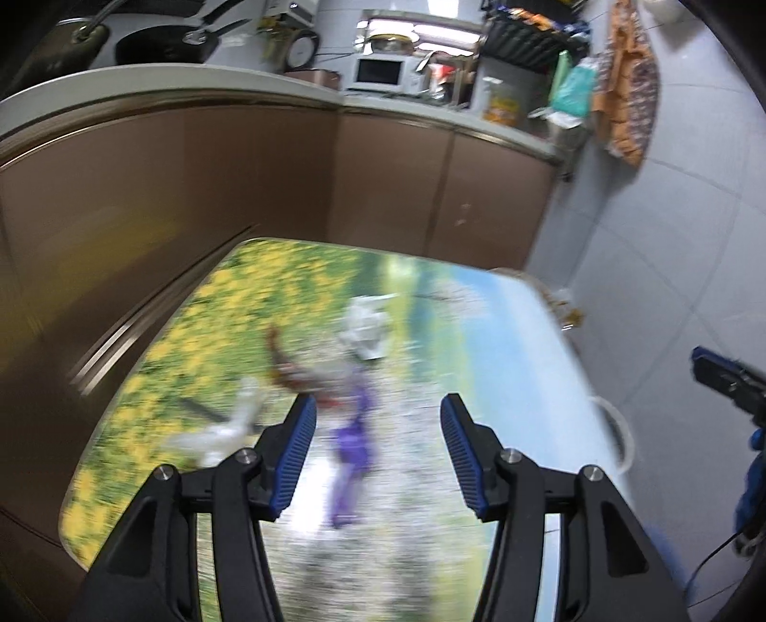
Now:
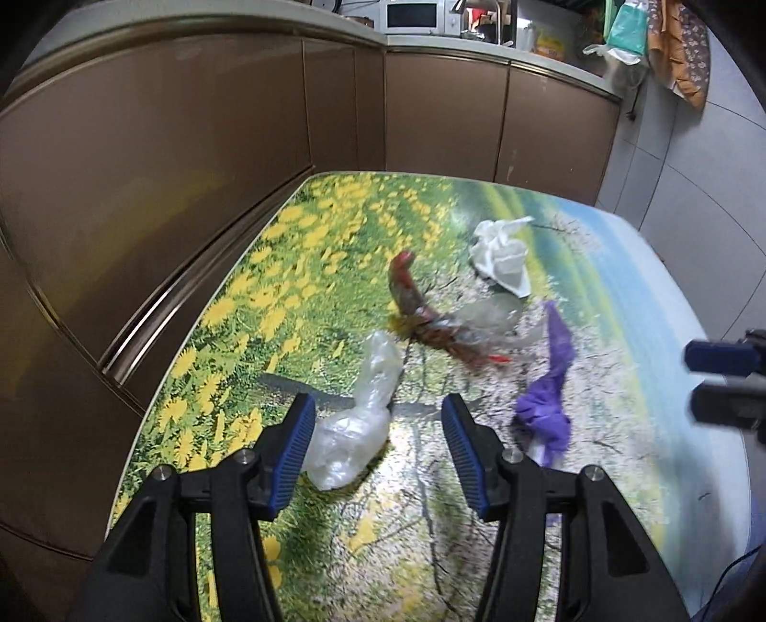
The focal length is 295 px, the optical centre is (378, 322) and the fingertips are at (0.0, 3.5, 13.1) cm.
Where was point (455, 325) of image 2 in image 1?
[307, 377]
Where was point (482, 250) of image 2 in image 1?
[347, 321]
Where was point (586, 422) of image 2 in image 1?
[400, 456]
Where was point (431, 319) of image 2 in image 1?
[290, 372]
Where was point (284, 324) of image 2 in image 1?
[202, 365]
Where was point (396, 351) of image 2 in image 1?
[260, 391]
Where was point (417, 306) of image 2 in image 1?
[279, 363]
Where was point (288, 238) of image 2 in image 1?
[217, 298]
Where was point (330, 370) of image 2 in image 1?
[226, 399]
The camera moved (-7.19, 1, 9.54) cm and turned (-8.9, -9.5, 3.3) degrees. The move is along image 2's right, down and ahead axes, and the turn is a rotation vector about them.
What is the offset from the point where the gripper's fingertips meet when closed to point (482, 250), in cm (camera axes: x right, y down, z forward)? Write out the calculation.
Match in image 1: (347, 321)
Lens distortion: too large to triangulate
Estimated depth ≈ 24.0 cm
Right of the camera ≈ 9.0 cm
Down from the camera ≈ -6.2 cm
From the fingertips = (right, down, depth) - fingertips = (9.0, -6.2, 24.0) - (0.0, 3.5, 13.1) = (9.0, -9.7, 10.9) cm
Would the fingertips close on that exact spot? no
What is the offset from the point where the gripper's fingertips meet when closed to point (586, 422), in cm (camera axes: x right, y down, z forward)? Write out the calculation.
Match in image 1: (400, 456)
Lens distortion: too large to triangulate
Estimated depth ≈ 15.4 cm
Right of the camera ≈ 14.1 cm
Down from the camera ≈ 6.8 cm
From the fingertips = (right, down, depth) - fingertips = (14.1, 6.8, 15.4) - (0.0, 3.5, 13.1) = (14.1, 3.3, 2.3) cm
Would the fingertips close on that exact spot? no
